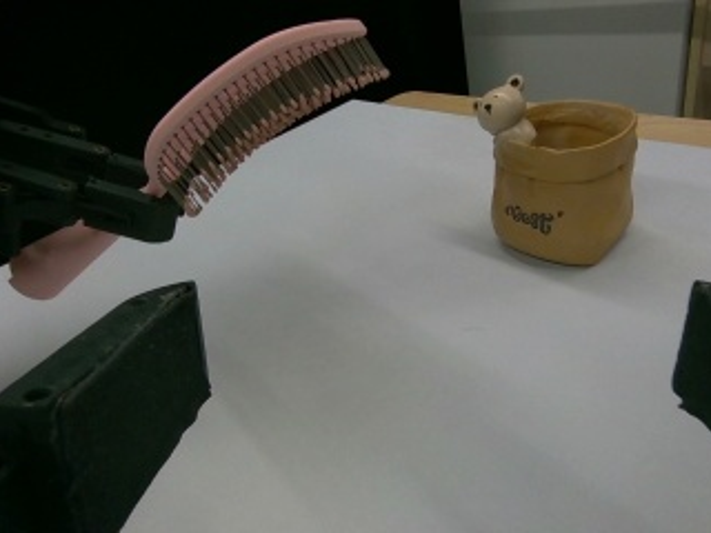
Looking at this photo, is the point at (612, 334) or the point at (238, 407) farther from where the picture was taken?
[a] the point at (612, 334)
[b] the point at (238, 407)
b
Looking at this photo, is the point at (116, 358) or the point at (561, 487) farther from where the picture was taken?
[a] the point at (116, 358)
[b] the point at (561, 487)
b
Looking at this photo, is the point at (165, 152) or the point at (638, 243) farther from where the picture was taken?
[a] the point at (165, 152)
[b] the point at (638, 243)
b
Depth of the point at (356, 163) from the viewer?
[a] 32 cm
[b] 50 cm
b
